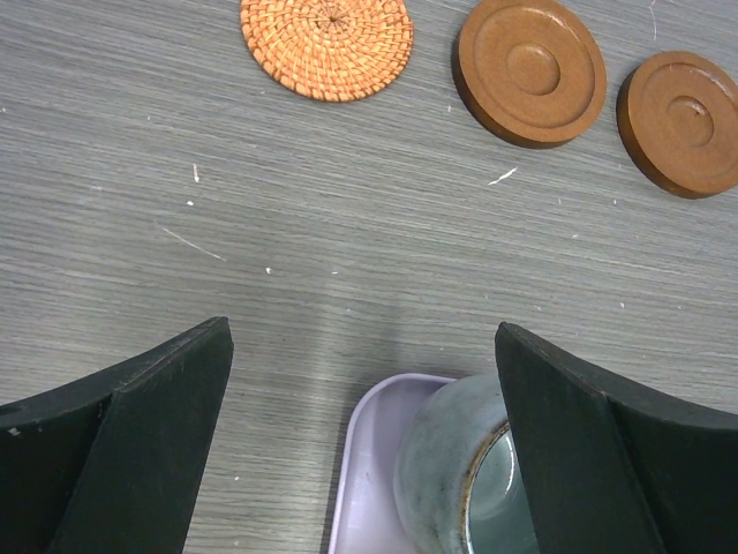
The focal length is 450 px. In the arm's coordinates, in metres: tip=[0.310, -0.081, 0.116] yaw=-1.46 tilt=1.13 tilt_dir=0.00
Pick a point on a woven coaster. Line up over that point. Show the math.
Woven coaster: at (334, 51)
Going straight down, the gripper lands at: (321, 352)
Error right in the picture ≈ 0.000 m
Error up in the picture ≈ 0.180 m
Picture right, in the arm's axes = (cos(yaw), sin(yaw)) = (cos(-1.46), sin(-1.46)) = (0.111, -0.994)
Picture up, in the arm's axes = (-sin(yaw), cos(yaw)) = (0.994, 0.111)
Move = error right × picture right + error up × picture up = 0.000 × (0.111, -0.994) + 0.180 × (0.994, 0.111) = (0.179, 0.020) m
Goal = tip + move = (0.310, -0.081) + (0.179, 0.020) = (0.489, -0.061) m
Length of the move = √(0.179² + 0.020²) = 0.180 m
Lined up already (within 0.02 m)? 0.180 ≥ 0.02, so no
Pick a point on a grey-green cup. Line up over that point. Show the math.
Grey-green cup: at (459, 493)
Going straight down, the gripper lands at: (321, 352)
Error right in the picture ≈ 0.040 m
Error up in the picture ≈ -0.056 m
Picture right, in the arm's axes = (cos(yaw), sin(yaw)) = (cos(-1.46), sin(-1.46)) = (0.111, -0.994)
Picture up, in the arm's axes = (-sin(yaw), cos(yaw)) = (0.994, 0.111)
Move = error right × picture right + error up × picture up = 0.040 × (0.111, -0.994) + (-0.056) × (0.994, 0.111) = (-0.051, -0.046) m
Goal = tip + move = (0.310, -0.081) + (-0.051, -0.046) = (0.259, -0.127) m
Length of the move = √((-0.051)² + (-0.046)²) = 0.069 m
Lined up already (within 0.02 m)? 0.069 ≥ 0.02, so no
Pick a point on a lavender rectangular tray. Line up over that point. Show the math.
Lavender rectangular tray: at (367, 528)
Going straight down, the gripper lands at: (321, 352)
Error right in the picture ≈ 0.026 m
Error up in the picture ≈ -0.088 m
Picture right, in the arm's axes = (cos(yaw), sin(yaw)) = (cos(-1.46), sin(-1.46)) = (0.111, -0.994)
Picture up, in the arm's axes = (-sin(yaw), cos(yaw)) = (0.994, 0.111)
Move = error right × picture right + error up × picture up = 0.026 × (0.111, -0.994) + (-0.088) × (0.994, 0.111) = (-0.085, -0.036) m
Goal = tip + move = (0.310, -0.081) + (-0.085, -0.036) = (0.225, -0.117) m
Length of the move = √((-0.085)² + (-0.036)²) = 0.092 m
Lined up already (within 0.02 m)? 0.092 ≥ 0.02, so no
